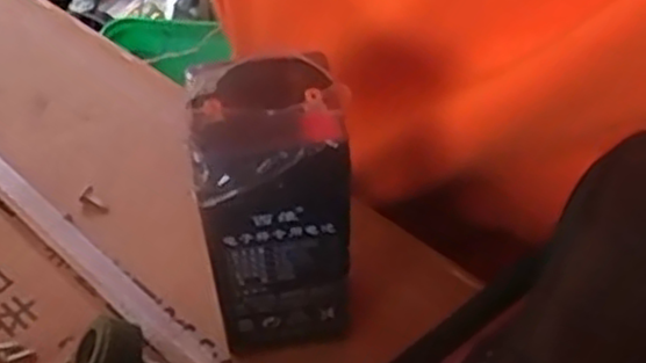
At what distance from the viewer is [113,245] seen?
350mm

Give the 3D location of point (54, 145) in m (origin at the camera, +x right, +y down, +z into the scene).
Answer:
(-0.126, -0.017, 0.390)

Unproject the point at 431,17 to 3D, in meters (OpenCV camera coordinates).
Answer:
(0.037, -0.056, 0.280)

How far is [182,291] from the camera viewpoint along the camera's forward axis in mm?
333

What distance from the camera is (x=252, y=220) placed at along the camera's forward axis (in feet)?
0.857

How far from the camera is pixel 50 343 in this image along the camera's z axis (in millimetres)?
320

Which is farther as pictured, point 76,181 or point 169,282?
point 76,181

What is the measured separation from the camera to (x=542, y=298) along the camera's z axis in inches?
9.88

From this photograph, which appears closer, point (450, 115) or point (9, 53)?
point (450, 115)

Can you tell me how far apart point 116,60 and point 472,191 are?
0.655ft

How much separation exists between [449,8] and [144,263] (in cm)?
16.4

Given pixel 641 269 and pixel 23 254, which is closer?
pixel 641 269

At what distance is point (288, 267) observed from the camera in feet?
0.914

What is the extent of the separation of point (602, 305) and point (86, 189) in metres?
0.226

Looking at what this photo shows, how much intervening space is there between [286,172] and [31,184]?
0.173 meters

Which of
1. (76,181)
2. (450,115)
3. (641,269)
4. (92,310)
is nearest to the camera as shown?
(641,269)

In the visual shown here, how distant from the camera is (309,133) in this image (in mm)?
246

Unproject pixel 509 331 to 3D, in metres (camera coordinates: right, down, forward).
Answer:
(0.057, 0.046, 0.251)

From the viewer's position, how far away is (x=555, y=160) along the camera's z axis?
0.314 meters

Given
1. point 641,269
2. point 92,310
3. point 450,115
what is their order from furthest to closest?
point 92,310 > point 450,115 > point 641,269

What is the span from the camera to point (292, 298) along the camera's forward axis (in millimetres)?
292

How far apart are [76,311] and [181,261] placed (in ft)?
0.149
